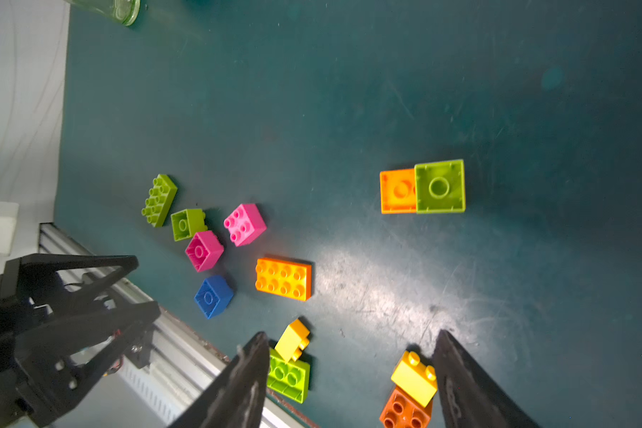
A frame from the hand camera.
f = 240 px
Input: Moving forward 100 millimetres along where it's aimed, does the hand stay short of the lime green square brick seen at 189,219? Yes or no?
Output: Yes
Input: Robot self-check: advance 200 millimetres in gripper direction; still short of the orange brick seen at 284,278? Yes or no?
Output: No
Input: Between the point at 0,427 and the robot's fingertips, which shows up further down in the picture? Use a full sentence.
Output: In the picture, the point at 0,427 appears further down.
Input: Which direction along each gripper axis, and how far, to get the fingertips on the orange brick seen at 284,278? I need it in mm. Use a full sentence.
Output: It's 66 millimetres to the left, 83 millimetres down and 129 millimetres forward.
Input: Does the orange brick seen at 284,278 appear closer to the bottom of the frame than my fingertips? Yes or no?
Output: No.
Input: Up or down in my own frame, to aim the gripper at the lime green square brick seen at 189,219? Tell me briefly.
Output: It's down.
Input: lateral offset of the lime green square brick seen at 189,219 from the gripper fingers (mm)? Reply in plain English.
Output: 193 millimetres to the left to line up with the lime green square brick seen at 189,219.
